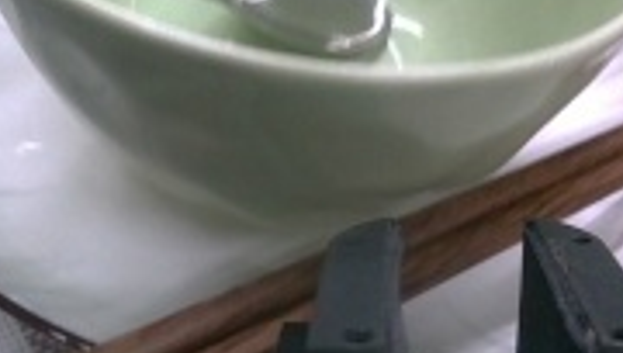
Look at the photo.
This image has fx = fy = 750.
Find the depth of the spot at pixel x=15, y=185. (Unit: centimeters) 15.3
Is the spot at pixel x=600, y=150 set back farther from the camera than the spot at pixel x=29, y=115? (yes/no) No
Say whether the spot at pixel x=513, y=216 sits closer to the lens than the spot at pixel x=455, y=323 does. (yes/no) Yes
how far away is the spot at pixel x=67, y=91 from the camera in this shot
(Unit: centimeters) 11.9
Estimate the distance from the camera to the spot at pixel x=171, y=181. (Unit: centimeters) 12.8
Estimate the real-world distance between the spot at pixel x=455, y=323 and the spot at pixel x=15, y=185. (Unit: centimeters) 9.0
